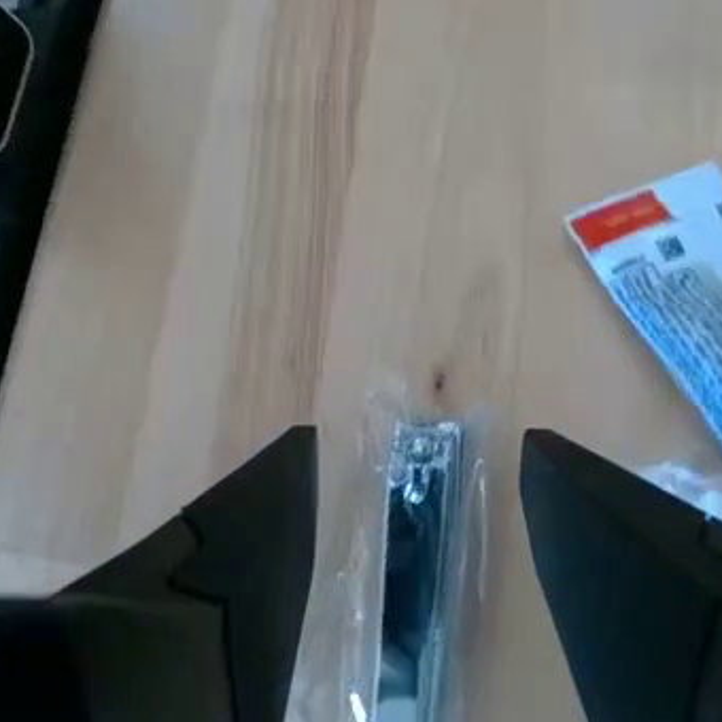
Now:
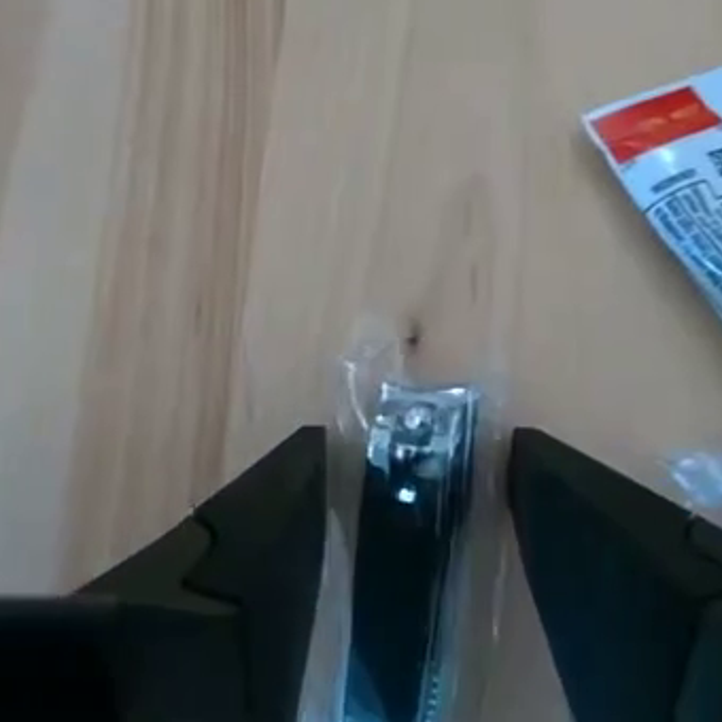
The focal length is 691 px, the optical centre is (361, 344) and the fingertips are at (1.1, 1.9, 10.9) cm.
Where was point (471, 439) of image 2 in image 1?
[460, 458]
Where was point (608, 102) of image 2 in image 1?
[585, 205]
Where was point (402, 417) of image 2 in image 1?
[411, 444]
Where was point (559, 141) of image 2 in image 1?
[552, 235]
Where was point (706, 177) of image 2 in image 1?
[652, 261]
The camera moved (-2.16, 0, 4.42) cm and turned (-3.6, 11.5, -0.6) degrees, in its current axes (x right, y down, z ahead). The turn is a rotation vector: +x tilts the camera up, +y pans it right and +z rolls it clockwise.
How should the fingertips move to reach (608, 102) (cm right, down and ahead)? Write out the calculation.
Match in image 1: (585, 205)
Lens distortion: small
With the camera's turn undone = (585, 205) rotated by (3.6, -11.5, 0.6) degrees = (443, 168)
Parallax in x = 443 - 608 = -165 px
Pixels from centre = 443 - 361 = 82 px
Depth = (focal length * move right - pixels from centre * move ahead) / parallax = (691 * (-2.16) - 82 * 4.42) / (-165) = (-1492.56 - 362.44) / (-165) = -1855 / (-165) = 11.2 cm
Right of the camera = (x - centre x) * depth / focal length = (608 - 361) * 11.2 / 691 = 4.0 cm
Down from the camera = (y - centre y) * depth / focal length = (102 - 344) * 11.2 / 691 = -3.9 cm
Offset = (right, down, depth) - fingertips = (4.0, -3.9, 11.2) - (1.1, 1.9, 10.9) = (2.9, -5.8, 0.3) cm
If I closed now, would that point be between the fingertips? no
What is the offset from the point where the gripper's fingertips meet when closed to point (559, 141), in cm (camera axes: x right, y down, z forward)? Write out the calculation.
Match in image 1: (552, 235)
Lens distortion: small
With the camera's turn undone = (552, 235) rotated by (3.6, -11.5, 0.6) degrees = (411, 196)
Parallax in x = 411 - 559 = -148 px
Pixels from centre = 411 - 361 = 50 px
Depth = (focal length * move right - pixels from centre * move ahead) / parallax = (691 * (-2.16) - 50 * 4.42) / (-148) = (-1492.56 - 221) / (-148) = -1713.56 / (-148) = 11.6 cm
Right of the camera = (x - centre x) * depth / focal length = (559 - 361) * 11.6 / 691 = 3.3 cm
Down from the camera = (y - centre y) * depth / focal length = (141 - 344) * 11.6 / 691 = -3.4 cm
Offset = (right, down, depth) - fingertips = (3.3, -3.4, 11.6) - (1.1, 1.9, 10.9) = (2.2, -5.3, 0.7) cm
If I closed now, would that point be between the fingertips? no
